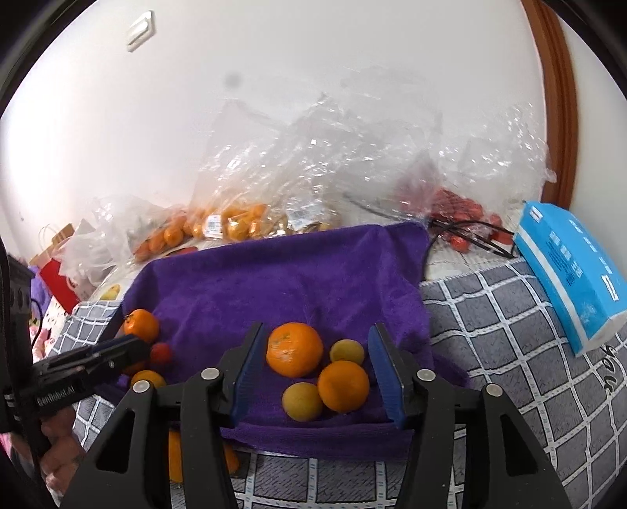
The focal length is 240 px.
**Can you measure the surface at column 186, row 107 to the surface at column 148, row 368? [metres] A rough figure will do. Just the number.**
0.44

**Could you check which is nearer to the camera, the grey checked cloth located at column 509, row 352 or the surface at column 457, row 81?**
grey checked cloth located at column 509, row 352

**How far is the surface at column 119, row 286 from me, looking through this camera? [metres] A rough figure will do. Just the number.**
0.33

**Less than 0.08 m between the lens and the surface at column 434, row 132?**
No

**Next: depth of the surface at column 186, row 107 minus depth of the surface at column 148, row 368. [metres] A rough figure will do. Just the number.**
0.16

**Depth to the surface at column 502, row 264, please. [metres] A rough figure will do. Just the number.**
0.20

